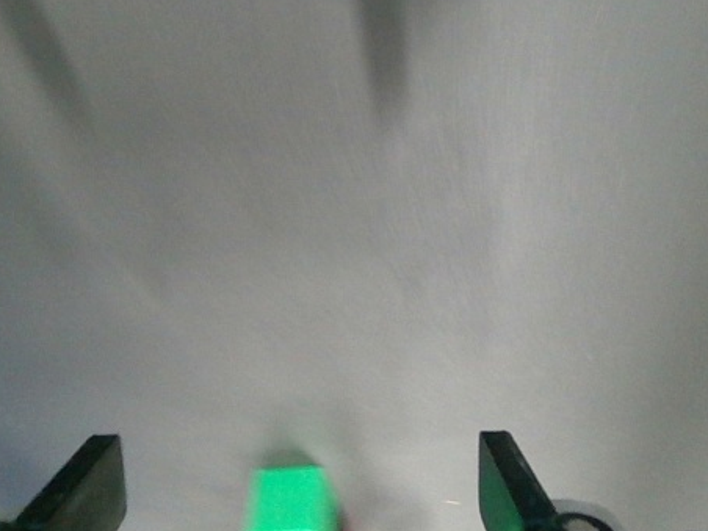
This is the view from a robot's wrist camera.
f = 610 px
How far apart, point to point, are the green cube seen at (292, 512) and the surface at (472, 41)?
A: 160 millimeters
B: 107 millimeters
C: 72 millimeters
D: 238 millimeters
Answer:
D: 238 millimeters
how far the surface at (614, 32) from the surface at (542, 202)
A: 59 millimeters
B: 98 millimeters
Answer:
A: 59 millimeters
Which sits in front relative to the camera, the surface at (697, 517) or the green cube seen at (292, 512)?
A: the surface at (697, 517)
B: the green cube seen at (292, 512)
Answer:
B: the green cube seen at (292, 512)
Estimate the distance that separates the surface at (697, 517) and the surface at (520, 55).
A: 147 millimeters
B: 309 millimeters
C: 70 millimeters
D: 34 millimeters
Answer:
B: 309 millimeters
